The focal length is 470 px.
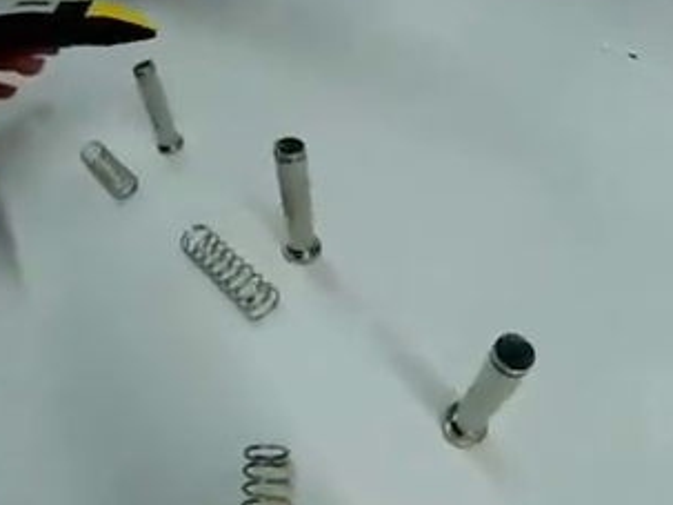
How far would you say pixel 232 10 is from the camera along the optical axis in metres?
0.42

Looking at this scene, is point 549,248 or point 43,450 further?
point 549,248

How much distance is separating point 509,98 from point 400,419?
0.24 m

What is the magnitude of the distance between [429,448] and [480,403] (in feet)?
0.10

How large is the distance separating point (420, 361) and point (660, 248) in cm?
15.7

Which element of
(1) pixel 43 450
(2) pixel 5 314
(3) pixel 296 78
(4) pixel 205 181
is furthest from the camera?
(3) pixel 296 78

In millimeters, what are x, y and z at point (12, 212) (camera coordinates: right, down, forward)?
(-195, -33, 240)

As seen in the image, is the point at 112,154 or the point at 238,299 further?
the point at 112,154

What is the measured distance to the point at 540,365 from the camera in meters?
0.17

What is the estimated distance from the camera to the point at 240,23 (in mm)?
390

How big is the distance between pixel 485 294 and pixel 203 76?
0.25m

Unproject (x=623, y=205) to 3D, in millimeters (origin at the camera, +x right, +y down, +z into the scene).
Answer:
(161, -33, 230)

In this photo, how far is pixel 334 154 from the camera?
9.88 inches

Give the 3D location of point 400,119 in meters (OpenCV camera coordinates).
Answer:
(0.039, -0.080, 0.273)

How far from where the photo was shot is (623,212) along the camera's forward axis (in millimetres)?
227

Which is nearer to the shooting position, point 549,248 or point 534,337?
point 534,337

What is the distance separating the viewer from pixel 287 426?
0.504ft

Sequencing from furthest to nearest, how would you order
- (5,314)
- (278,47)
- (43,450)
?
(278,47), (5,314), (43,450)

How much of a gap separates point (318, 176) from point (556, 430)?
16.1 centimetres

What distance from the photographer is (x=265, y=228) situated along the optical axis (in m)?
0.22

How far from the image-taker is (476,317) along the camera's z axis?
182 mm

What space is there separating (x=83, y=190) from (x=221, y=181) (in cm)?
8.6

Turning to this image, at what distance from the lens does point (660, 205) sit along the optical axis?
23.3cm
